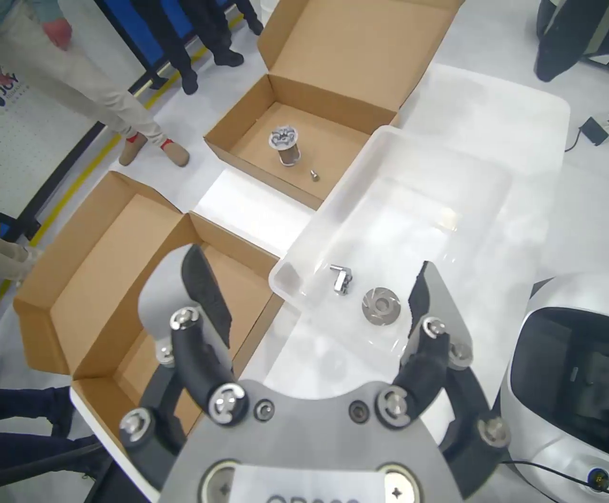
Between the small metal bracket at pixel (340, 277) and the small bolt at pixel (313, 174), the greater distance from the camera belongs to the small bolt.
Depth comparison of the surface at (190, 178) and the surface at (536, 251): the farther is the surface at (190, 178).
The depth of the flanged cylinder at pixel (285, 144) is 425 mm.
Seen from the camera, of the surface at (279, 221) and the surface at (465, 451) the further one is the surface at (279, 221).
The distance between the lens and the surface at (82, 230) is 433 mm.
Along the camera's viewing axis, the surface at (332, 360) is 325 mm out.
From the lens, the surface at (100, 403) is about 301 mm away.
